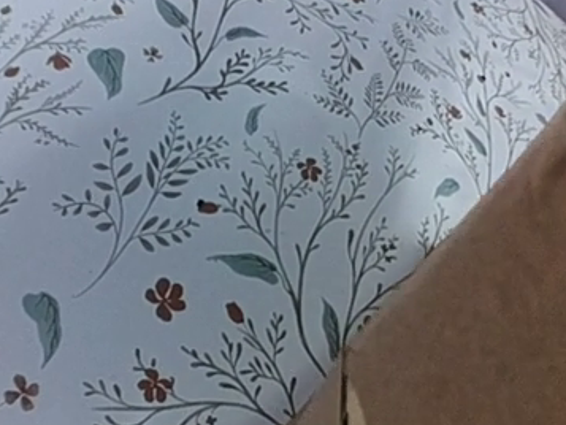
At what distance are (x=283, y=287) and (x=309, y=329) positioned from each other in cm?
2.2

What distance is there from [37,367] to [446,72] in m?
0.34

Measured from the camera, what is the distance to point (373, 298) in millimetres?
253

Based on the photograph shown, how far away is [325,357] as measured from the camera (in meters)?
0.23

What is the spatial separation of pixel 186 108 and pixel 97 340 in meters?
0.12

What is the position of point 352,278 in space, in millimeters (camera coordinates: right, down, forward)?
(33, 31, 255)

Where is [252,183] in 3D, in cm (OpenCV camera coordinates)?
(-1.4, -1.4, 25.7)

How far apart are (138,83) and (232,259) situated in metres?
0.10

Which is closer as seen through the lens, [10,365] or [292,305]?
[10,365]

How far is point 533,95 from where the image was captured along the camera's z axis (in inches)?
17.05

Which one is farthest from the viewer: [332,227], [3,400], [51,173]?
[332,227]

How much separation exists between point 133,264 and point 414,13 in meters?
0.31

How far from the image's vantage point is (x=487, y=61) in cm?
42.2

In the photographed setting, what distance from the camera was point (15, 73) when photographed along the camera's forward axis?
231 millimetres

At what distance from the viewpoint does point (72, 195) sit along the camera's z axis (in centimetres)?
21.5

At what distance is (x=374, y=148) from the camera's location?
0.31 m

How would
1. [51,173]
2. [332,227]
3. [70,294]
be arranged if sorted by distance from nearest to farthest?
[70,294]
[51,173]
[332,227]

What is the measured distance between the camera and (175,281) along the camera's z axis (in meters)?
0.22

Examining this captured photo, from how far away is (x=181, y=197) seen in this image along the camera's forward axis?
237mm

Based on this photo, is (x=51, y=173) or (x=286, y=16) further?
(x=286, y=16)

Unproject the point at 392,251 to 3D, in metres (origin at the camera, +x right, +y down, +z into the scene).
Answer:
(0.056, 0.020, 0.273)

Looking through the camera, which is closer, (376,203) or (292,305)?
(292,305)

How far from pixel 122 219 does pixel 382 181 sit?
0.14 meters
